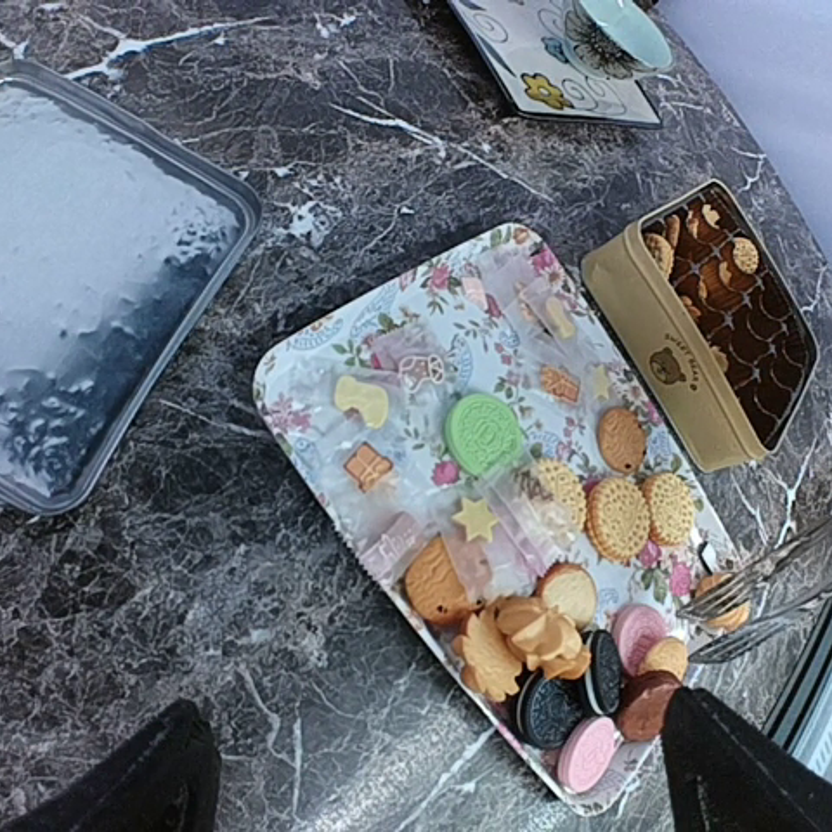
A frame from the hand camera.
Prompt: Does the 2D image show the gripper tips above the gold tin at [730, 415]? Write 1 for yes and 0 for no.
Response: 0.

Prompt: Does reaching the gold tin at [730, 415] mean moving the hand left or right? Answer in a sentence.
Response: With the gripper as reference, the gold tin at [730, 415] sits to the right.

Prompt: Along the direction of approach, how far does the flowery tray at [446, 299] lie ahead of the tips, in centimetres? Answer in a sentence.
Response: The fingertips would come level with the flowery tray at [446, 299] after a forward move of 25.9 cm.

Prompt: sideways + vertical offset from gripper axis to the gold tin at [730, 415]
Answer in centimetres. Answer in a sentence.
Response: To center the gold tin at [730, 415] on the tool axis, the gripper moves 19.1 cm right and 5.4 cm down.

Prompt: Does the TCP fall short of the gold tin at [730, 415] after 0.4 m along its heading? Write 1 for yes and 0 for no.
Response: 0

